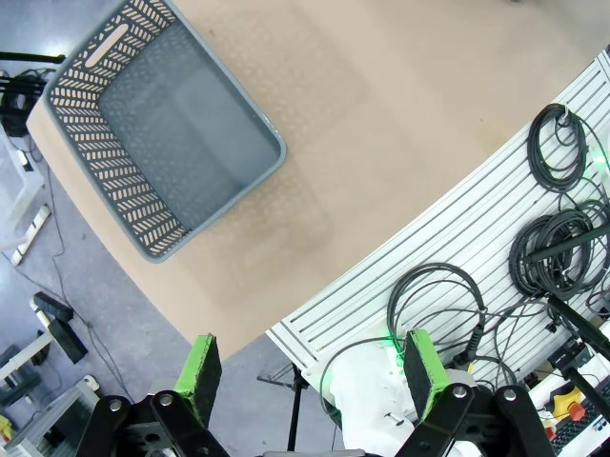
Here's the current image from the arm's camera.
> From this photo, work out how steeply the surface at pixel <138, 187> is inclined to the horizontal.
87 deg
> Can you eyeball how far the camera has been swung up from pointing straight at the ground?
14 deg
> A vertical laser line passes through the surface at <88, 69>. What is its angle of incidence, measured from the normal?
87 deg
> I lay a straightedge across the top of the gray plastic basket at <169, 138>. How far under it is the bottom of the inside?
4.5 in
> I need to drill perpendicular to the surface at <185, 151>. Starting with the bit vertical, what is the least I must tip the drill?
0 deg
